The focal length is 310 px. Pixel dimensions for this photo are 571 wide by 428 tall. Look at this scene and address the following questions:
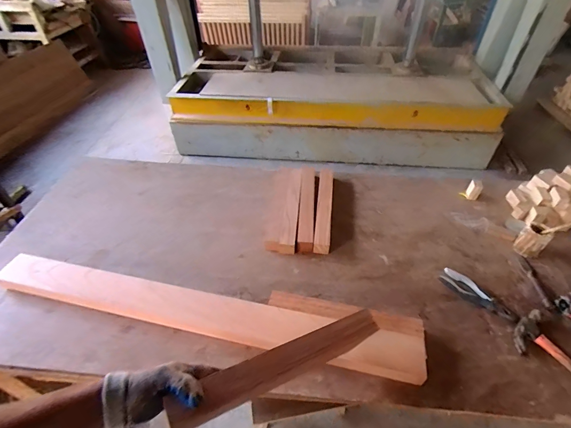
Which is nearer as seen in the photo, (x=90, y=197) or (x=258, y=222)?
(x=258, y=222)

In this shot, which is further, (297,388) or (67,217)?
(67,217)

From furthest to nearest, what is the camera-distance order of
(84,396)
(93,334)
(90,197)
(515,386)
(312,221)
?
1. (90,197)
2. (312,221)
3. (93,334)
4. (515,386)
5. (84,396)

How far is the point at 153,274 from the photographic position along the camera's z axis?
0.956m

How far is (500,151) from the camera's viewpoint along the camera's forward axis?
2325 millimetres

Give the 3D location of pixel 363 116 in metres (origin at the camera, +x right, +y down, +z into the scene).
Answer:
(0.584, -0.732, 2.337)

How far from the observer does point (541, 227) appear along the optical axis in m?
0.906

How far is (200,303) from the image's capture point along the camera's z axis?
0.824 metres

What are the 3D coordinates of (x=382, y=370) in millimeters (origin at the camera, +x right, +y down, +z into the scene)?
(215, 347, 694)

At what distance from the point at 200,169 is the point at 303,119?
4.336 ft

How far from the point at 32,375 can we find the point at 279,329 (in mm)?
574

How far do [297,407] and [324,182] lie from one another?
0.809 meters

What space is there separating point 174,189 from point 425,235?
37.08 inches

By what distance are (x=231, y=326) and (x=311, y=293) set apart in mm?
237

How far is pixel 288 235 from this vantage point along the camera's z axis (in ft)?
3.152

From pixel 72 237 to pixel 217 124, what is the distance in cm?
191.5

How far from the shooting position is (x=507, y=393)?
0.684 m

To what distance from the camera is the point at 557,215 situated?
1007 mm

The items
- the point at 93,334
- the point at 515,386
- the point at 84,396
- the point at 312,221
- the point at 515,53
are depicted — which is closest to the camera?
the point at 84,396

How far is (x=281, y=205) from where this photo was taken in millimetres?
1066

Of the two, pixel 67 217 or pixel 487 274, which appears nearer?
pixel 487 274

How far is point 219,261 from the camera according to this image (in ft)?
3.194

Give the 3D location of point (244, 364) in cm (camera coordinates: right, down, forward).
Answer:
(-6.3, 23.3, 48.5)
